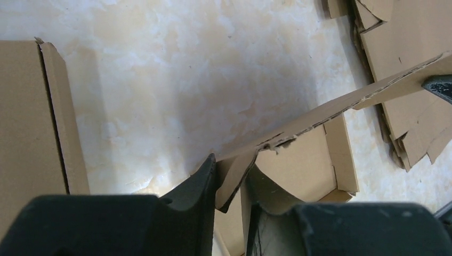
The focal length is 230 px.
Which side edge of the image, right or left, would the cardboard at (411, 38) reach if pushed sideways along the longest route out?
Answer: left
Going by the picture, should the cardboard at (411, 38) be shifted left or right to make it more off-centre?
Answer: right
